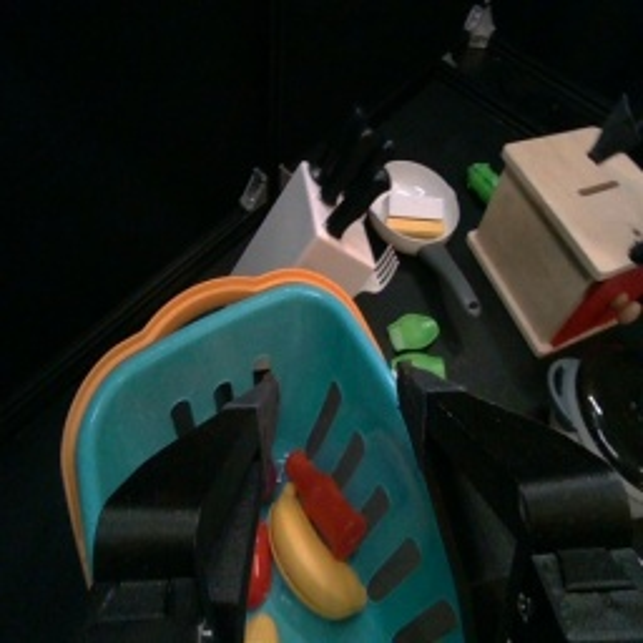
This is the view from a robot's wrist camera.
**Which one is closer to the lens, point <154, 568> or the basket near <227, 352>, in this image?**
point <154, 568>

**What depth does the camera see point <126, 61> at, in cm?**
29.2

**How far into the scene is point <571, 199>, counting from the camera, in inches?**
15.3

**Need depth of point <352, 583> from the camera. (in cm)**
27.5

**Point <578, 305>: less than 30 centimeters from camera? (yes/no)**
No

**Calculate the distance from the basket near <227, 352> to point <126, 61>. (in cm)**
18.5

